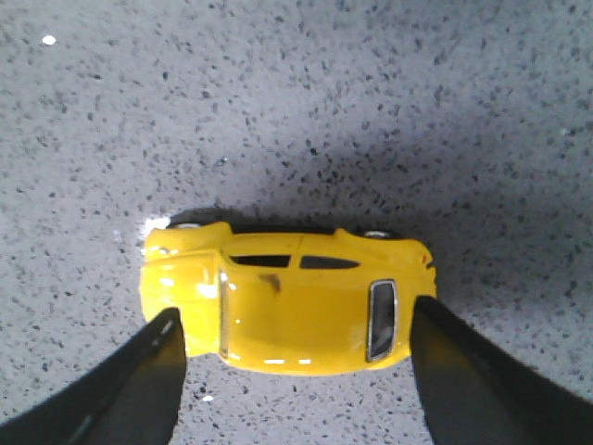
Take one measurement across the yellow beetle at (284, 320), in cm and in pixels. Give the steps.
Physical size ≈ 4.7 cm
Edge pixels: (282, 372), (290, 232)
Size in pixels = √((290 - 282)² + (372 - 232)²) = 140 px
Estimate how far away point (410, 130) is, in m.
0.161
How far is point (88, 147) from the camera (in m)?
0.176
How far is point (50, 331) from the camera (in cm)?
19.0
